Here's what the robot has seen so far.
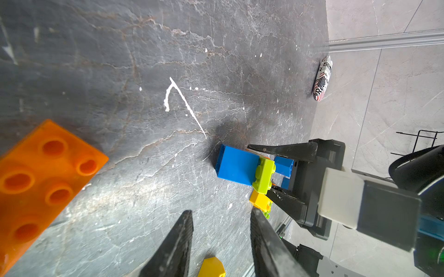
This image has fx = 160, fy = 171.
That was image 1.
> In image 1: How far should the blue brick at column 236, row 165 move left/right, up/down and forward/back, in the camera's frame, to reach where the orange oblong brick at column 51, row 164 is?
left: 97 mm, then up: 19 mm, then back: 94 mm
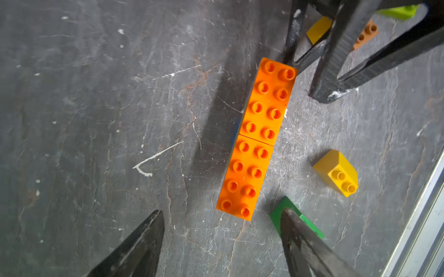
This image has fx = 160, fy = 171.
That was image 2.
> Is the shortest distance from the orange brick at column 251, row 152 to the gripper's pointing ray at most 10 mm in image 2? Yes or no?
no
